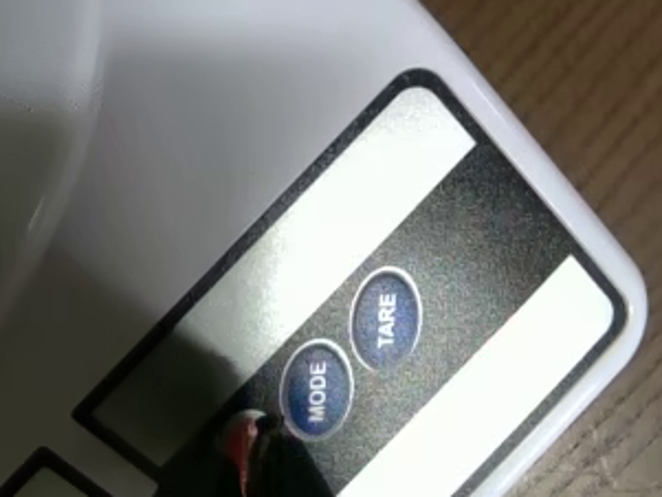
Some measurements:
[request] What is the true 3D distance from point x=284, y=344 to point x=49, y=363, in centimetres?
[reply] 3.2 cm.
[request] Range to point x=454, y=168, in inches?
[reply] 4.1 in.
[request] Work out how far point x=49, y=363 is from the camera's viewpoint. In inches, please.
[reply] 3.6 in.
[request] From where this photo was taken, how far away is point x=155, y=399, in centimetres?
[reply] 9.7 cm.
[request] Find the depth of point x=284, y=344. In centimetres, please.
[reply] 10.2 cm.
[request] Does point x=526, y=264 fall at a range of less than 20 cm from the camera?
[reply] Yep.
